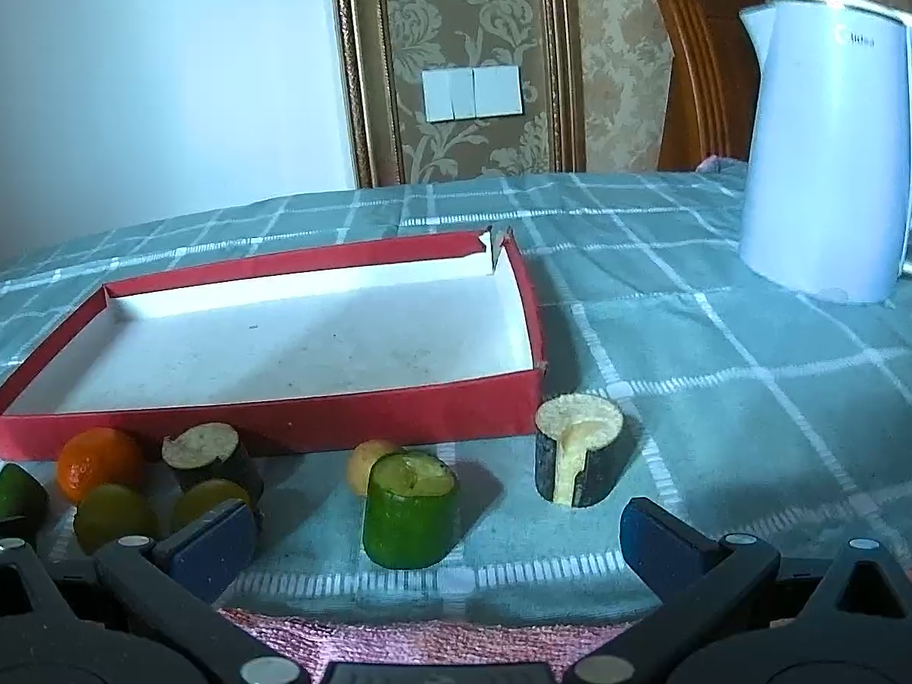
1. In an upside-down mirrored copy of this picture, flipped only top to bottom, which half holds the white kettle: right or left?
A: right
B: left
A
2. To separate the green cut cylinder at (412,509) from the white kettle by inserting the gripper between them, on which side of the white kettle does it enter in the image, right or left?
A: left
B: right
A
3. After a horizontal flip of the image, would the split dark stub sit on the right side of the green cut cylinder at (412,509)?
A: yes
B: no
B
4. If the camera moved only as far as the white kettle is away, would it still fall short of the split dark stub?
A: no
B: yes
A
